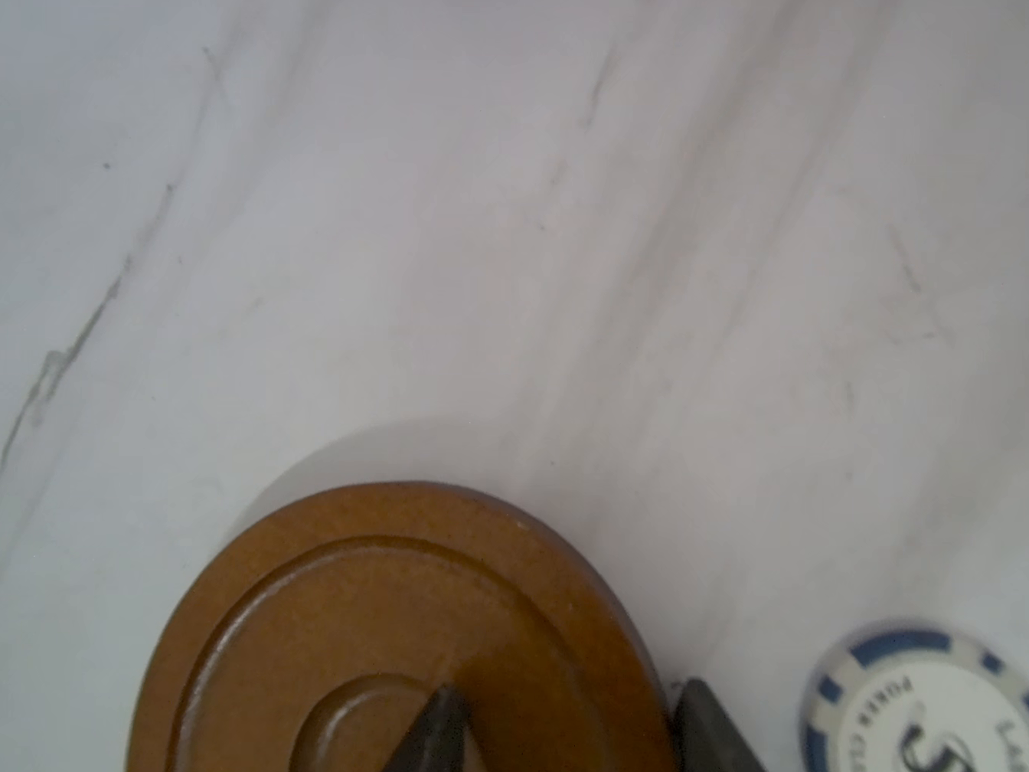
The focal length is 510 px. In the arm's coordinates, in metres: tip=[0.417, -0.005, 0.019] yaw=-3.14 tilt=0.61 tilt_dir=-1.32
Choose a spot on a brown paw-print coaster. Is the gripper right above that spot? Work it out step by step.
Brown paw-print coaster: at (393, 590)
Where the gripper would land: (559, 709)
Error right in the picture ≈ -0.029 m
Error up in the picture ≈ 0.021 m
Picture right, in the arm's axes = (cos(yaw), sin(yaw)) = (cos(-3.14), sin(-3.14)) = (-1.000, -0.002)
Picture up, in the arm's axes = (-sin(yaw), cos(yaw)) = (0.002, -1.000)
Move = error right × picture right + error up × picture up = -0.029 × (-1.000, -0.002) + 0.021 × (0.002, -1.000) = (0.029, -0.021) m
New position = tip + move = (0.417, -0.005) + (0.029, -0.021) = (0.446, -0.026) m
Length of the move = √(0.029² + (-0.021)²) = 0.036 m
Lined up (within 0.02 m)? 0.036 ≥ 0.02, so no
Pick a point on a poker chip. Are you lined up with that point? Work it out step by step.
Poker chip: at (933, 756)
Where the gripper would land: (559, 709)
Error right in the picture ≈ 0.066 m
Error up in the picture ≈ -0.006 m
Picture right, in the arm's axes = (cos(yaw), sin(yaw)) = (cos(-3.14), sin(-3.14)) = (-1.000, -0.002)
Picture up, in the arm's axes = (-sin(yaw), cos(yaw)) = (0.002, -1.000)
Move = error right × picture right + error up × picture up = 0.066 × (-1.000, -0.002) + (-0.006) × (0.002, -1.000) = (-0.066, 0.006) m
New position = tip + move = (0.417, -0.005) + (-0.066, 0.006) = (0.351, 0.001) m
Length of the move = √((-0.066)² + 0.006²) = 0.066 m
Lined up (within 0.02 m)? 0.066 ≥ 0.02, so no
